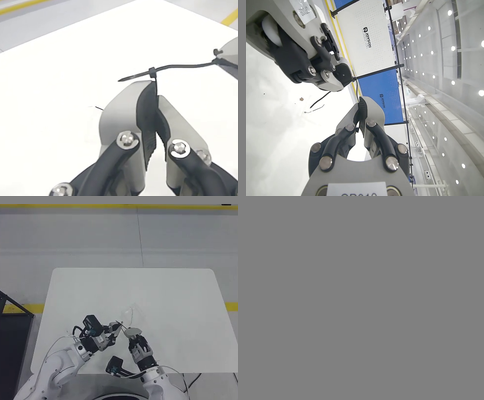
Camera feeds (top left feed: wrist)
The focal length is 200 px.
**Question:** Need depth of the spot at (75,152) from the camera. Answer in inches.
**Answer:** 12.4 in

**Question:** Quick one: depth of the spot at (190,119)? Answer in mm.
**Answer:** 348 mm

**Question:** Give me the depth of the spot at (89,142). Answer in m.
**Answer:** 0.325 m

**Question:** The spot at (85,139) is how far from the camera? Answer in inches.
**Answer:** 12.9 in

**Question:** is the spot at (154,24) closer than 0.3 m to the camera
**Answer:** No

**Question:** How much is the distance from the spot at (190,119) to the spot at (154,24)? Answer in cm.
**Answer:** 35.9 cm

